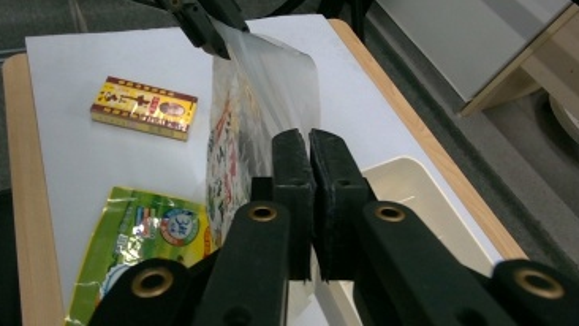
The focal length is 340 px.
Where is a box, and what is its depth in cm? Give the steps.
Pixel: (143, 108)
Endpoints: (95, 96), (192, 119)
Size in pixels = √((192 - 95)² + (119 - 96)²) = 100 px
Actual size ≈ 12.2 cm
Distance = focal length · actual size / size in pixels = 340 · 12.2 / 100 = 41.5 cm
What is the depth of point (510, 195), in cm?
132.8
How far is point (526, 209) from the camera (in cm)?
130.5
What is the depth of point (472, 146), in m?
1.436
